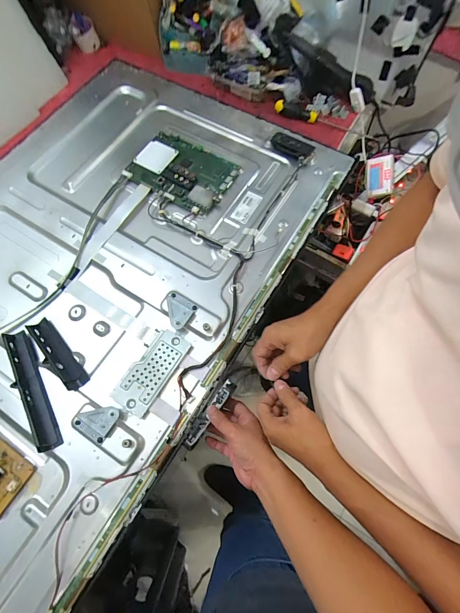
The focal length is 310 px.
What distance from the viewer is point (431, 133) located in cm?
72.5

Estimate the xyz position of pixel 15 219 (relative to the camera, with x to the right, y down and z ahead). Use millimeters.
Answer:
(-450, -182, 649)

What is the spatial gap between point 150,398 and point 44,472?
190 millimetres

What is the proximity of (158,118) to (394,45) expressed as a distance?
52.5 cm

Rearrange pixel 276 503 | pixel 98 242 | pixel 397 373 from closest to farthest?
1. pixel 397 373
2. pixel 276 503
3. pixel 98 242

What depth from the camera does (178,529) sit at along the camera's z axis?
1070 mm

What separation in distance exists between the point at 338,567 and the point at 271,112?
0.834 metres

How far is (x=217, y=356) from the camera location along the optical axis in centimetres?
53.7

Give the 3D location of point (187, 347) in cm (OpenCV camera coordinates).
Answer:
(-7.3, 7.1, 54.0)

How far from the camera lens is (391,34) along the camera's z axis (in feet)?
2.044

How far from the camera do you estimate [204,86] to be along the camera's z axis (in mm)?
774

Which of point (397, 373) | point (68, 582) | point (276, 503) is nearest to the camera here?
point (397, 373)

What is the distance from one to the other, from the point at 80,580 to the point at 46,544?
0.225ft

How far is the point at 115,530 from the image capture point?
1.482 feet

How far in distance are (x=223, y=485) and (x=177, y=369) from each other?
33.27 inches

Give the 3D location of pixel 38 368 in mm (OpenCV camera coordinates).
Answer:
(-330, 107, 534)

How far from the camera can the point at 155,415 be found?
0.502 metres

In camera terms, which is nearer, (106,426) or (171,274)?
(106,426)

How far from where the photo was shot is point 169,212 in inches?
25.34

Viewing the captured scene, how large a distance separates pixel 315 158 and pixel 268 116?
164 mm

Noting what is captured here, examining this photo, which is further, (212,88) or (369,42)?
(212,88)

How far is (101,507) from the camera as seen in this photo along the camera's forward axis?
45.9cm

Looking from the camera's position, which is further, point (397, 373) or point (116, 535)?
point (116, 535)
